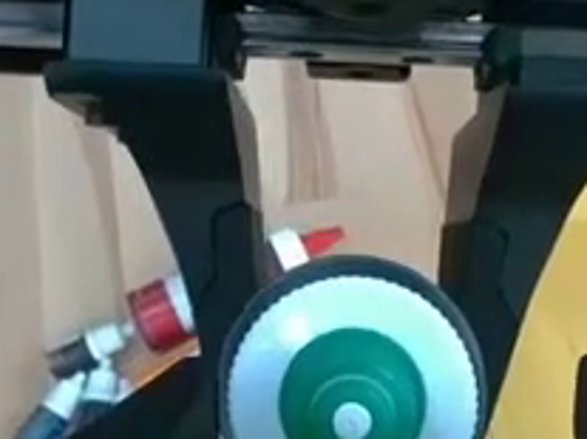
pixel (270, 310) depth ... 0.096m
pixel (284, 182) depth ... 0.537m
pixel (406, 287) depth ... 0.095m
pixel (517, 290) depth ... 0.149m
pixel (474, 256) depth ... 0.149m
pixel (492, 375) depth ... 0.152m
